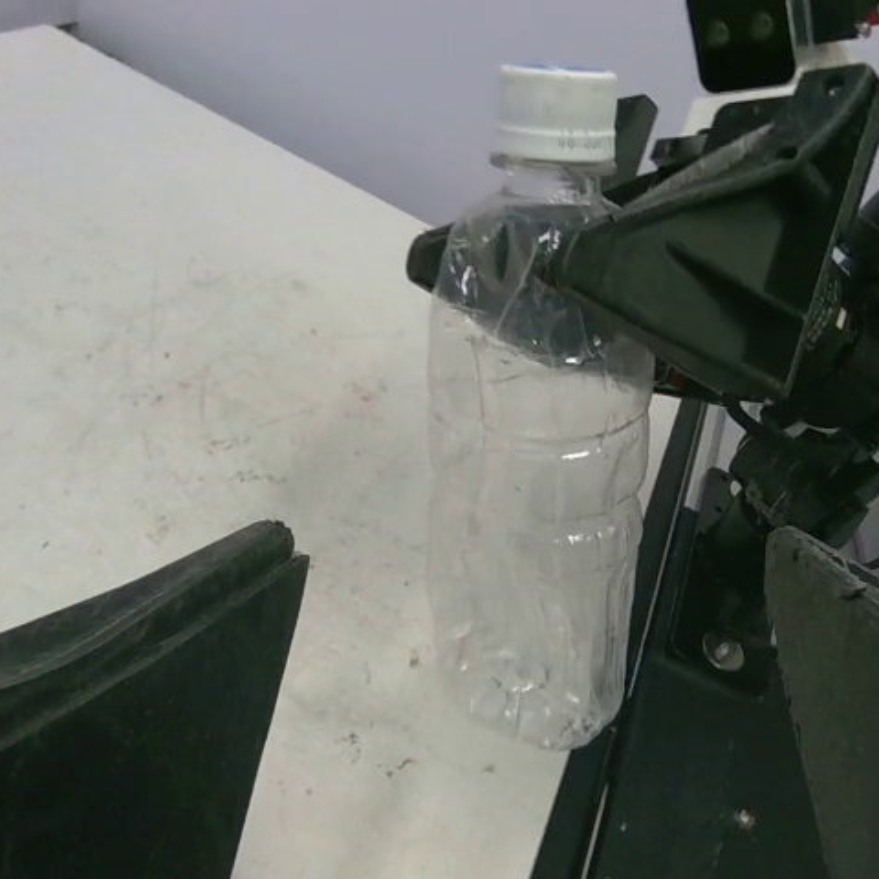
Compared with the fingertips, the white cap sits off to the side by 0.004 m to the right.
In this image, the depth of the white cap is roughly 0.185 m.
